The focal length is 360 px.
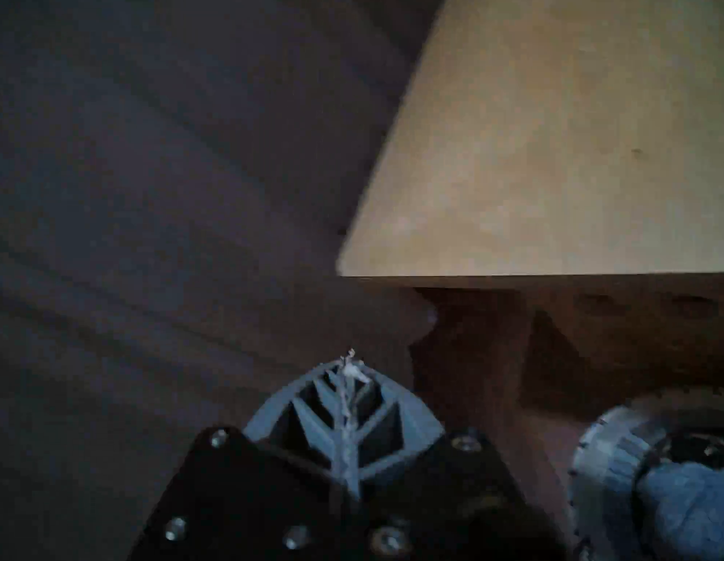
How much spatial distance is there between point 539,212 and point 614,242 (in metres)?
0.042

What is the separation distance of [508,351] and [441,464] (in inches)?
37.30

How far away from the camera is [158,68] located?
68.6 cm

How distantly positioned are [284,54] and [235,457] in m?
1.033

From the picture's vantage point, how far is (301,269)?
904mm

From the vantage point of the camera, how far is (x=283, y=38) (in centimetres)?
86.0

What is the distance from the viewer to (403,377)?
43.64 inches

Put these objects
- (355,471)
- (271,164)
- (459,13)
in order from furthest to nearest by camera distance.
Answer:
(271,164), (459,13), (355,471)

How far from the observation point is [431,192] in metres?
0.246

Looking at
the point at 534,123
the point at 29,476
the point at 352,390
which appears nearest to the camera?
the point at 352,390

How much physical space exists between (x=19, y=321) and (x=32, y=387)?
123 millimetres

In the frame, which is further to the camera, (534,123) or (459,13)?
(459,13)

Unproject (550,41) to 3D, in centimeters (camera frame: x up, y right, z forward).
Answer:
(17.0, 13.6, 22.5)

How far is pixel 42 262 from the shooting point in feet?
1.763

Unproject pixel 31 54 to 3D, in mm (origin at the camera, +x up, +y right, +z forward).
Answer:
(428, -629, 498)

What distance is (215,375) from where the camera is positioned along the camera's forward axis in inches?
29.25

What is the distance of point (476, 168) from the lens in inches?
8.82

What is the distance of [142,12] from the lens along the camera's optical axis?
0.648 meters

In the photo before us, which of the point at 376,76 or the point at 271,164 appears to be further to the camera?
the point at 376,76

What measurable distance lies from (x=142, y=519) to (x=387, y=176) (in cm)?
84.1

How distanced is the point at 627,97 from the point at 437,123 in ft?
0.463

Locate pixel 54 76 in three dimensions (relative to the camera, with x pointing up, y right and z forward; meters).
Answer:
(0.386, -0.586, 0.532)
